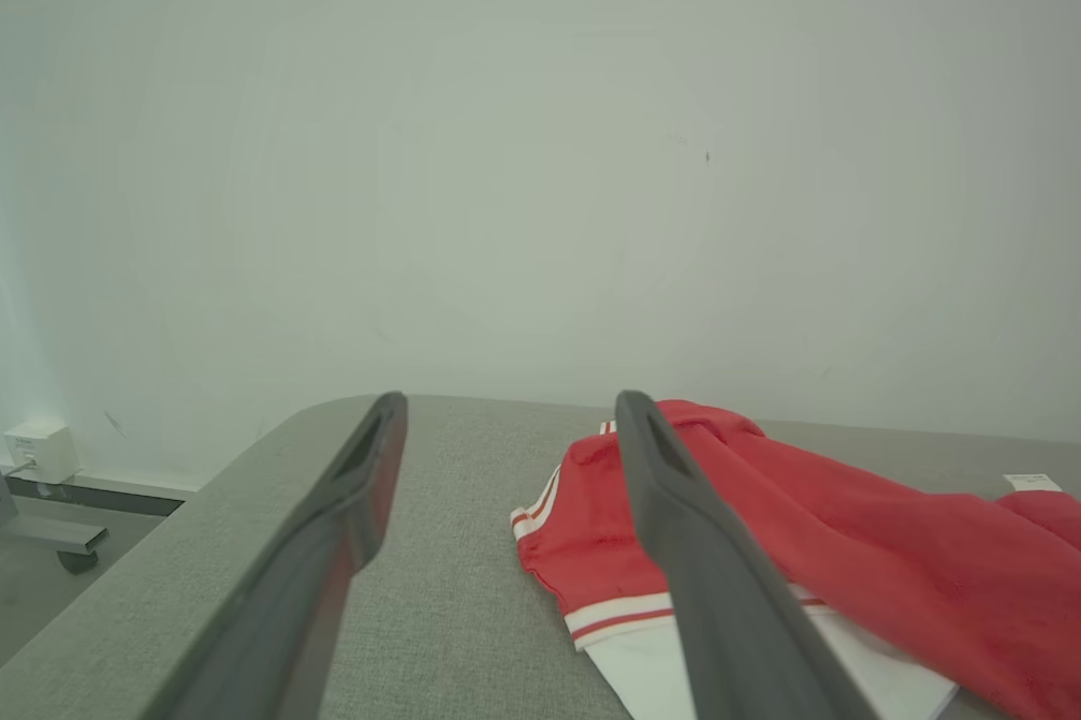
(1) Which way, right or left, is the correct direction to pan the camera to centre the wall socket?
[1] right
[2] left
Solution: 2
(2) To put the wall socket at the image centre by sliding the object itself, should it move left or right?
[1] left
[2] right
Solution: 2
